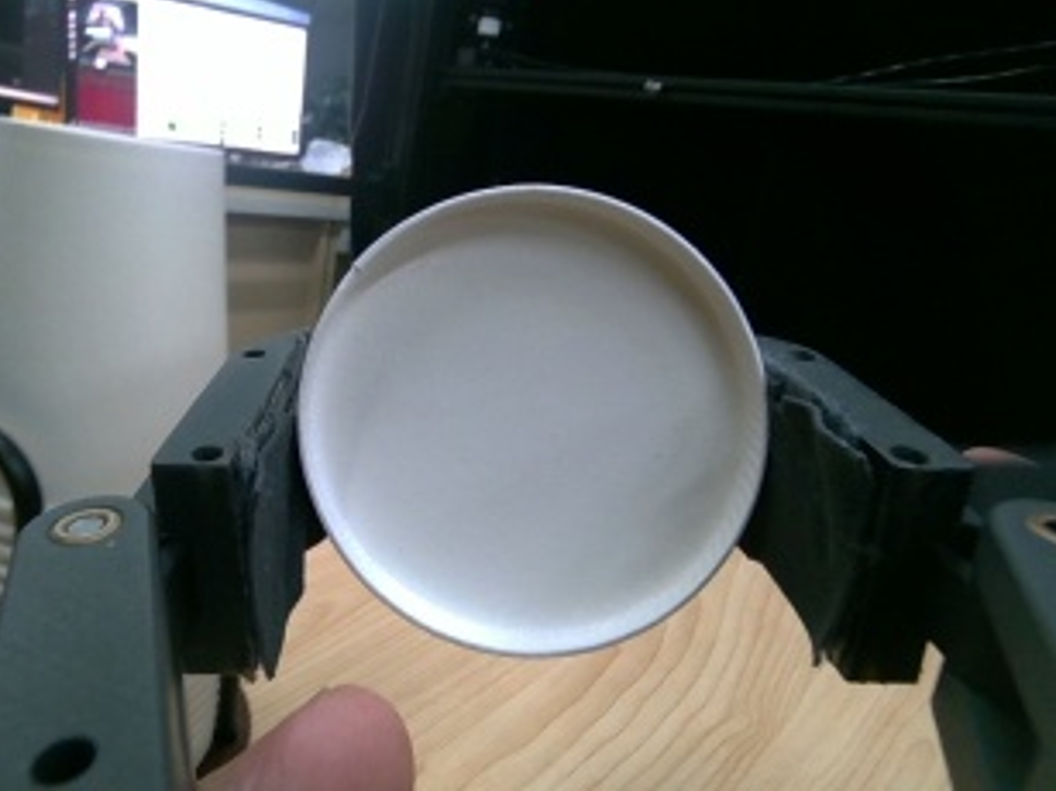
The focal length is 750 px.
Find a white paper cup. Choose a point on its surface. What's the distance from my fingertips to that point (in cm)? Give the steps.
Where the fingertips would meet: pixel (507, 428), depth ≈ 11.4 cm
White paper cup: pixel (531, 421), depth ≈ 9.9 cm
Ahead = object depth - fingertip depth = 9.9 - 11.4 = -1.5 cm
Right of the fingertips ≈ 0.2 cm
Down from the fingertips ≈ -0.2 cm
Straight-line distance = sqrt(ahead^2 + right^2 + down^2) = sqrt((-1.5)^2 + 0.2^2 + (-0.2)^2) = 1.5 cm
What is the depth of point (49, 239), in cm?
16.9
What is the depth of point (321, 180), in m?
1.74
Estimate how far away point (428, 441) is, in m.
0.10
